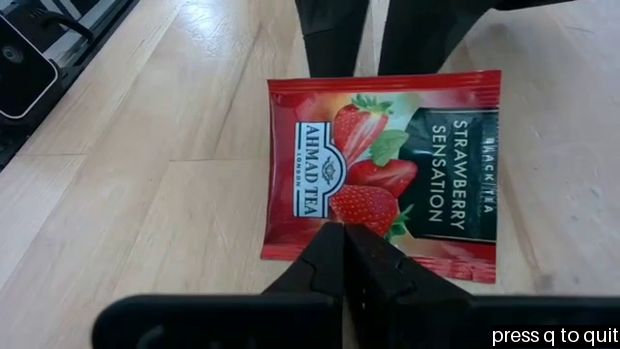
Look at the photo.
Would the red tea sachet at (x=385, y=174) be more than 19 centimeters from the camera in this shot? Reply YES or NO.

NO

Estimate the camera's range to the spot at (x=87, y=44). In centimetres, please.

20.4 centimeters

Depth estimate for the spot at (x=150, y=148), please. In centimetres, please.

14.4 centimeters

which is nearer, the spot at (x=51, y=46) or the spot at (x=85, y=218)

The spot at (x=85, y=218)

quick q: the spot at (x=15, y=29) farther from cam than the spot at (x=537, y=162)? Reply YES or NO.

YES

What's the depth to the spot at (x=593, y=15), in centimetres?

15.1 centimeters

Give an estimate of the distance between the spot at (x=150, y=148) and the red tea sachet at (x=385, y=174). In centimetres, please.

10.6 centimeters

